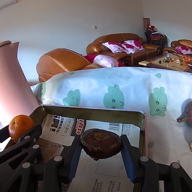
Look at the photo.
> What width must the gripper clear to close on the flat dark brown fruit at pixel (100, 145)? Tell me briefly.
About 1.4 in across.
